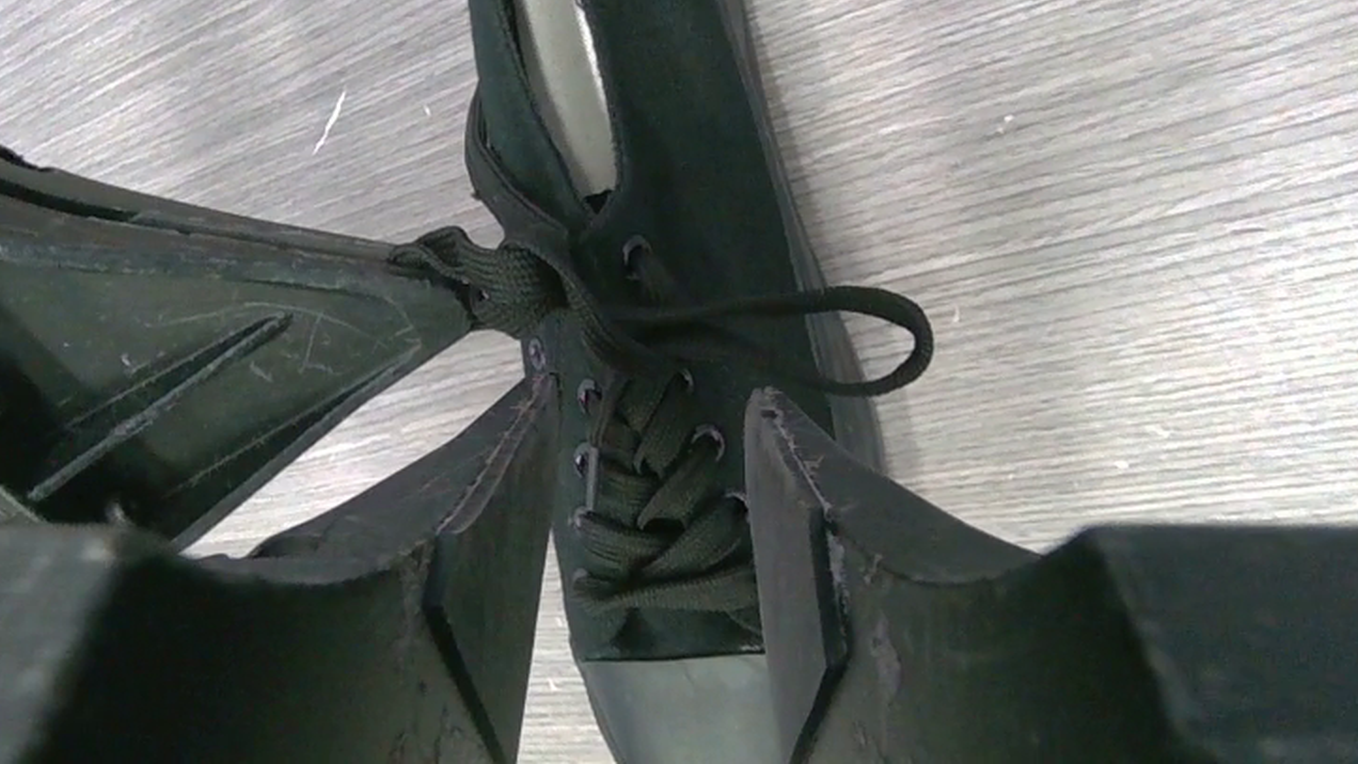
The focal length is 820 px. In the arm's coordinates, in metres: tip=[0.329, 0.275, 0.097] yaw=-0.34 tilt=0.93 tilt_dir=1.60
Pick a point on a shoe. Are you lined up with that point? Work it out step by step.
Shoe: at (646, 279)
Spot straight below the gripper: (721, 385)
Offset right in the image ≈ -0.009 m
Offset up in the image ≈ 0.023 m
Image right, in the arm's axes = (cos(yaw), sin(yaw)) = (cos(-0.34), sin(-0.34)) = (0.943, -0.333)
Image up, in the arm's axes = (-sin(yaw), cos(yaw)) = (0.333, 0.943)
Move = offset right · image right + offset up · image up = -0.009 · (0.943, -0.333) + 0.023 · (0.333, 0.943) = (-0.001, 0.025) m
Target = tip + move = (0.329, 0.275) + (-0.001, 0.025) = (0.328, 0.300) m
Length of the move = √((-0.001)² + 0.025²) = 0.025 m
Lined up (within 0.02 m)? 0.025 ≥ 0.02, so no
